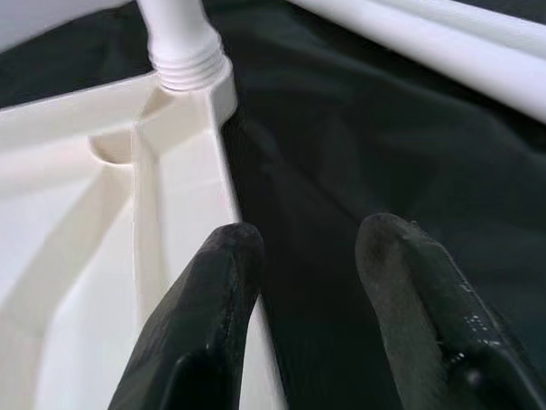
[request] How far back from the lens is the surface at 170,332? Roughly is fine. Tell me briefly.
[reply] 2 inches.
[request] Can you measure the surface at 439,293 to the surface at 401,390? Roughly is fine. Tell me briefly.
[reply] 1 inch
[request] What distance is the surface at 382,237 from the camera at? Roughly is fine. Tell me briefly.
[reply] Roughly 3 inches from the viewpoint.
[request] Estimate depth: the surface at 147,338. Roughly is fine. Tell me briefly.
[reply] 2 inches, roughly.
[request] From this vantage point, how far off is the surface at 401,390? Roughly is fine. Tell me briefly.
[reply] Maybe 3 inches.
[request] the camera and the surface at 138,343 less than 6 inches apart? (Y/N)
[reply] Y
